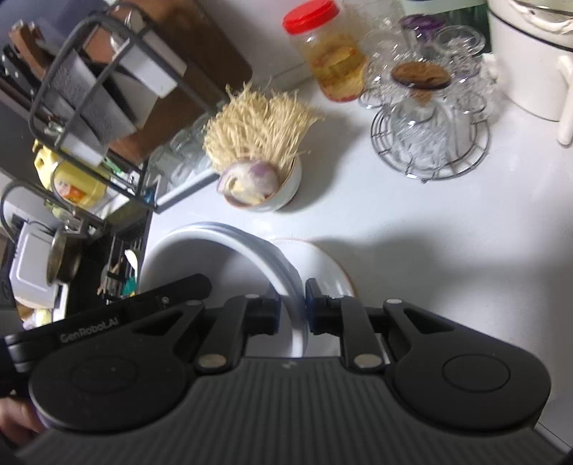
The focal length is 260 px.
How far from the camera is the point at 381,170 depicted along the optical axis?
0.33 metres

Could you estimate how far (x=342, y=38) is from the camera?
1.093 ft

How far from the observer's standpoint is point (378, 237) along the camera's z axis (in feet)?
0.98

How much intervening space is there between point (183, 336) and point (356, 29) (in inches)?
17.43

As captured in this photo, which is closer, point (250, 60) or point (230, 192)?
point (230, 192)

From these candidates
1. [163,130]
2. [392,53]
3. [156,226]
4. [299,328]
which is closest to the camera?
[299,328]

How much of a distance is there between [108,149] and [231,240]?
0.53 m

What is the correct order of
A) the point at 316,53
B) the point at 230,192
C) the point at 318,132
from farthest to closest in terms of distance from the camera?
the point at 318,132, the point at 316,53, the point at 230,192

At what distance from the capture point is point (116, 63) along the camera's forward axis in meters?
0.26

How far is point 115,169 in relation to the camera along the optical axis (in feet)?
1.92

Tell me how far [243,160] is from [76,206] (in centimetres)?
72.8

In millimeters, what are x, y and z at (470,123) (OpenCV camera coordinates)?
(242, -129, 278)

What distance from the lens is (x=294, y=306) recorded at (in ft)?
0.38

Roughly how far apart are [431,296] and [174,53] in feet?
1.58

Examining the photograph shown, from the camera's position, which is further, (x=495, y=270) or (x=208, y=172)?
(x=208, y=172)

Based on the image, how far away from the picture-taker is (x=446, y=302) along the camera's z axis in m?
0.23

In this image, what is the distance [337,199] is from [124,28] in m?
0.38

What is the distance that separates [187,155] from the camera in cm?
52.5

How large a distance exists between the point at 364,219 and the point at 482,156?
7.13 inches

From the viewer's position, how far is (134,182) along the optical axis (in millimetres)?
625

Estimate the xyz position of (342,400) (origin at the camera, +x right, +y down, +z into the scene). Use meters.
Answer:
(0.010, 0.036, 0.043)

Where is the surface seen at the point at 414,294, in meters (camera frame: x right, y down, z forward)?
(0.132, 0.079, 0.251)

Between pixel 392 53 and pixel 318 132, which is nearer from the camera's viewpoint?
pixel 392 53
